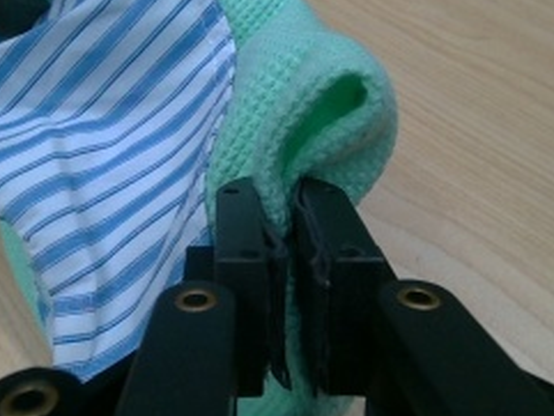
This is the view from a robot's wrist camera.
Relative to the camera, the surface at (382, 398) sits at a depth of 7 centimetres.
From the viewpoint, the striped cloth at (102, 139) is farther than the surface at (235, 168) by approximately 3 centimetres.
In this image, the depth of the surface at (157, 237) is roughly 13 centimetres.
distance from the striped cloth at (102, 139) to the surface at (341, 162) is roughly 7 centimetres
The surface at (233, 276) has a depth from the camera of 7 centimetres.
